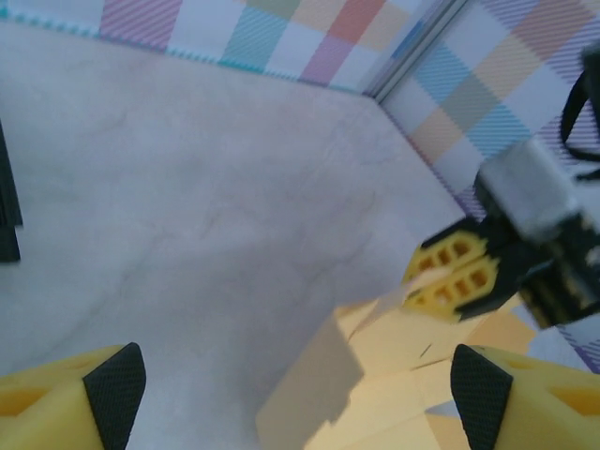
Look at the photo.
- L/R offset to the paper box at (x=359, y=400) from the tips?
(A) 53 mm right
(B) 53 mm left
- A
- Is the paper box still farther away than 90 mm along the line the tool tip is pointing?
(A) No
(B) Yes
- B
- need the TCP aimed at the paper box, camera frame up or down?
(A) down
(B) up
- A
